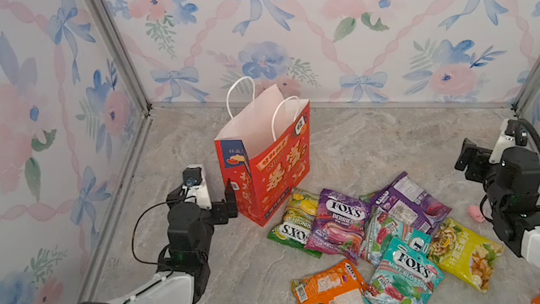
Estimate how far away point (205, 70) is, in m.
1.172
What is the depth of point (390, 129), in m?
1.178
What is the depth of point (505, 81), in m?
1.212
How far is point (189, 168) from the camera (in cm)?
76.1
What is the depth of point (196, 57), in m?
1.138
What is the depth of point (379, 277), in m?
0.854
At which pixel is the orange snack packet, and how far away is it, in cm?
(329, 297), 83.3 cm
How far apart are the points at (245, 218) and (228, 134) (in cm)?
25.7
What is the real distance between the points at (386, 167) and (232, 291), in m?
0.513
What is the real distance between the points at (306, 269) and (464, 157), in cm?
42.8
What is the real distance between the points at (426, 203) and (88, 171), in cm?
83.5
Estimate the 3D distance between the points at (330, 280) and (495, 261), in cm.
37.5
